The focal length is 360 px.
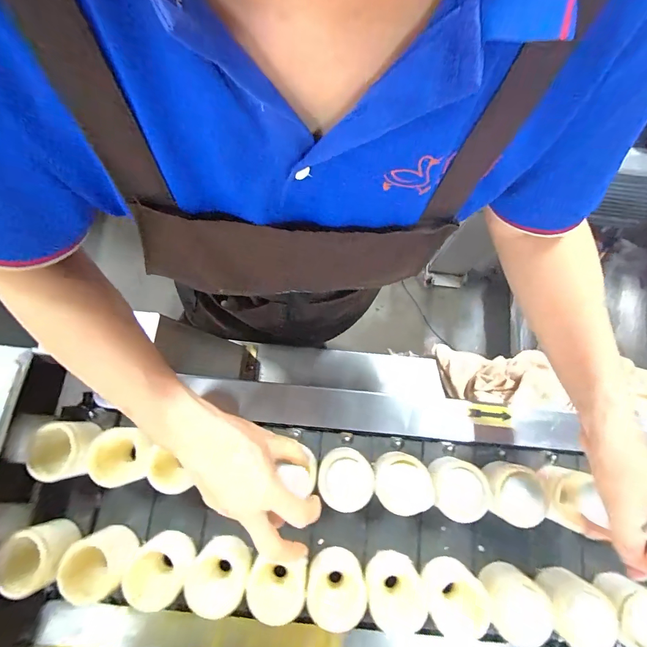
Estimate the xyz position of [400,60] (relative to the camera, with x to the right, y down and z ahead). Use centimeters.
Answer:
(3.3, -11.4, 15.7)

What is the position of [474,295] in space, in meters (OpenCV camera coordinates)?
(0.625, -0.118, 1.505)

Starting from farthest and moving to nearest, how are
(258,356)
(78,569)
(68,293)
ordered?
(258,356) → (78,569) → (68,293)

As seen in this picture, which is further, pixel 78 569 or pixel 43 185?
pixel 78 569

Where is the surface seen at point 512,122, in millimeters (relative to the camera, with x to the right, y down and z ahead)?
(109, -116, 209)

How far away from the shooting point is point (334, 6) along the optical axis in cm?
14.5

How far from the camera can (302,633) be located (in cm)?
41.2

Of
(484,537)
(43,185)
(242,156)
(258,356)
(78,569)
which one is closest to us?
(242,156)

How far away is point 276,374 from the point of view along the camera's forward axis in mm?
724

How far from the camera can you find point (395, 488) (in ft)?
1.283

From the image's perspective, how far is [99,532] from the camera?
396 mm

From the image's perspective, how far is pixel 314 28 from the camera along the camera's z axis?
0.495 feet

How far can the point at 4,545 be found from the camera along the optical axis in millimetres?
371

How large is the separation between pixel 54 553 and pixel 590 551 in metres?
0.590

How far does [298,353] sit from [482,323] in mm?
1010

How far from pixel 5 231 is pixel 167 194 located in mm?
125

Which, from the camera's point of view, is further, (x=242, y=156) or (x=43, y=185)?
(x=43, y=185)

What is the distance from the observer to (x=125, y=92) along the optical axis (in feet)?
0.581

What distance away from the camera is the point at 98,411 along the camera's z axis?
0.450m

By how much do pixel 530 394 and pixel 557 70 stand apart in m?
0.565

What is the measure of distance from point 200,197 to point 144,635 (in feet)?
1.591

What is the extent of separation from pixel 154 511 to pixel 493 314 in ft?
4.562

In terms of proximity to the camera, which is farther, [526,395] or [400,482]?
[526,395]
